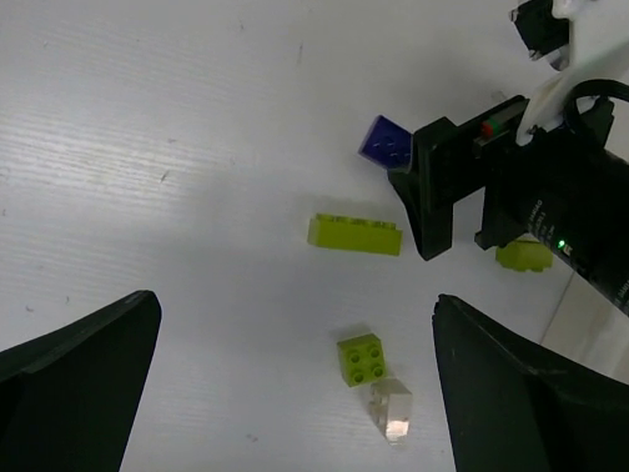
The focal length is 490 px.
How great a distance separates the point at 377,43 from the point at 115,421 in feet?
1.107

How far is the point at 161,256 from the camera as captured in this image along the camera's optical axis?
354 millimetres

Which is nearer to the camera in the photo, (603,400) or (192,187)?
(603,400)

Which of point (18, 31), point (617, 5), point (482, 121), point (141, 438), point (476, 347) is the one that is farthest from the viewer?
point (141, 438)

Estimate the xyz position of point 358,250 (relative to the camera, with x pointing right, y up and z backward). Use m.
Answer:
(0.032, -0.011, -0.355)

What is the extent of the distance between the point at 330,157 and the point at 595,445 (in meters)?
0.328

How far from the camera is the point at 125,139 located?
1.122ft

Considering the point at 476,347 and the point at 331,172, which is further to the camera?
the point at 331,172

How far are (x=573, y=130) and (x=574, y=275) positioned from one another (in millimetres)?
230

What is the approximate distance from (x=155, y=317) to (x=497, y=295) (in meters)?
0.341

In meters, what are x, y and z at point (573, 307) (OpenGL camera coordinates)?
(0.230, -0.064, -0.433)

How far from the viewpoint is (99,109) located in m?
0.337

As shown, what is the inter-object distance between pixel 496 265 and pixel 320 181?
0.551ft

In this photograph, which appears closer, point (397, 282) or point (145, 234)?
point (145, 234)

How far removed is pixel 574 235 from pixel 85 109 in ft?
1.021

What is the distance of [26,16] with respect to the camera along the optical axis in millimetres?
323

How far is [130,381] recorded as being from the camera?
0.126m

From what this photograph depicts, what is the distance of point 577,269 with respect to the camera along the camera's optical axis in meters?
0.244

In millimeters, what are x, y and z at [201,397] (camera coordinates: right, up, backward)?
(-86, -123, -368)

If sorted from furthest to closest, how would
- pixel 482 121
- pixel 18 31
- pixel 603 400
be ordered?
pixel 18 31 > pixel 482 121 > pixel 603 400

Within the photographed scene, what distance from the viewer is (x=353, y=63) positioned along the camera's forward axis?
0.374m

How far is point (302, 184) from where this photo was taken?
373 mm

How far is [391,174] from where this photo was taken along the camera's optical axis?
35.0 centimetres
